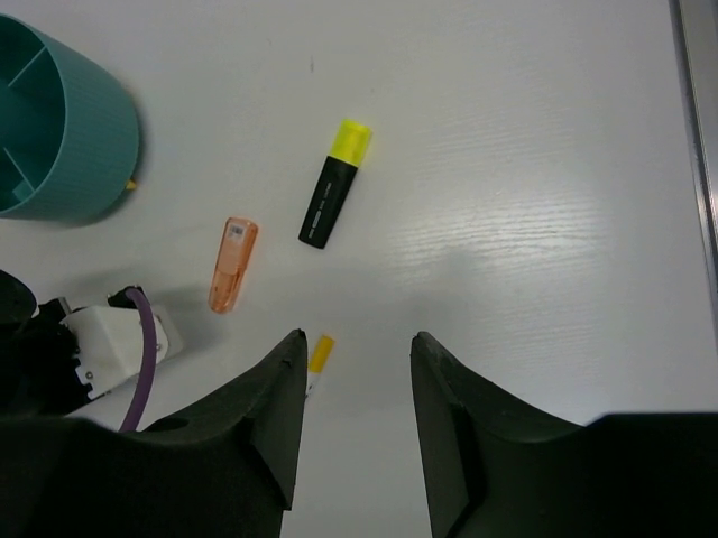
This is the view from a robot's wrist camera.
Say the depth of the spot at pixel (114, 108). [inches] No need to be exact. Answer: 14
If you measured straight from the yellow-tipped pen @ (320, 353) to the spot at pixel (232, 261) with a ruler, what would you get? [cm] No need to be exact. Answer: 11
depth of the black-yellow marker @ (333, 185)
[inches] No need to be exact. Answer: 14
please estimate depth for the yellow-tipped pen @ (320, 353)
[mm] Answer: 372
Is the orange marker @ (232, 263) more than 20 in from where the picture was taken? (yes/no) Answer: No
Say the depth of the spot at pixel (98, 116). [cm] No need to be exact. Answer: 33
